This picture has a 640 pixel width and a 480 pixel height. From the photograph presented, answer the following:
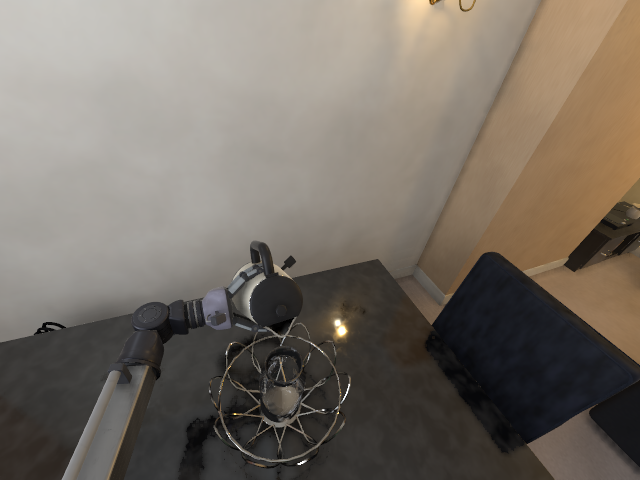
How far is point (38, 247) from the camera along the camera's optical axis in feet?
3.749

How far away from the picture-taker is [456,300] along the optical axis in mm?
1107

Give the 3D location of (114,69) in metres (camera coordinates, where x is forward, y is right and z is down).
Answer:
(0.902, -0.646, -0.536)

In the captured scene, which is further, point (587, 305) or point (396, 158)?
point (587, 305)

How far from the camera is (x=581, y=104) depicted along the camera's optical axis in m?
1.384

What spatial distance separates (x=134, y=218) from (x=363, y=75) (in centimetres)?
115.3

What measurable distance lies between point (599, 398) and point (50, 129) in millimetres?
1785

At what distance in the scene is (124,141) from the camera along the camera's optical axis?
103.4 centimetres

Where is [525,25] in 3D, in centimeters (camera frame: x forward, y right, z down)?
(139.3, 99.7, -104.1)

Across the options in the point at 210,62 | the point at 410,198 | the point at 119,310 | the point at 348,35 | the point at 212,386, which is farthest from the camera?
the point at 410,198

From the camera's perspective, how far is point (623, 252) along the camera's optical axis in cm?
299.8

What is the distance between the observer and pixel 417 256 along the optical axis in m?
2.347

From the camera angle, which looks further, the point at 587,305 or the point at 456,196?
the point at 587,305

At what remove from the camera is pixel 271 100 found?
45.09 inches

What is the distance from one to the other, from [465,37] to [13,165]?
1844mm

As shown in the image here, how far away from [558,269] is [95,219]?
363.9cm

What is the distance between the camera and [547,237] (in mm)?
2273

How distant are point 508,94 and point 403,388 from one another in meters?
1.590

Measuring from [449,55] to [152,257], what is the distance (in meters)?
1.690

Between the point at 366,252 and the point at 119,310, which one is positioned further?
the point at 366,252

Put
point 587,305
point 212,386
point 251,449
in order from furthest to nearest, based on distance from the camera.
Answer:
point 587,305, point 212,386, point 251,449

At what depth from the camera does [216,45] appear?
0.966 meters

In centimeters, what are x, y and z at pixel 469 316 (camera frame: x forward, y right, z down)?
(106.1, 55.2, 28.3)
